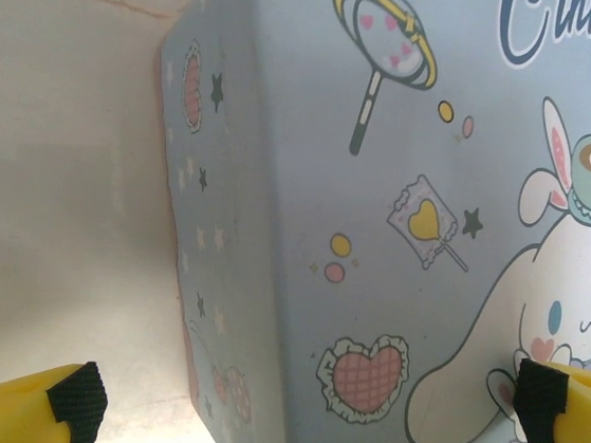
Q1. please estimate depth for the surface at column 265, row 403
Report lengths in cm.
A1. 7 cm.

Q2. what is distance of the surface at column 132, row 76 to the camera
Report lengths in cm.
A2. 12 cm.

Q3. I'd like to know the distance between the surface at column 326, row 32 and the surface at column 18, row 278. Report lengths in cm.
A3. 10 cm.

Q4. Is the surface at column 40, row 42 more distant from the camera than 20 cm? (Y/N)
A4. N.

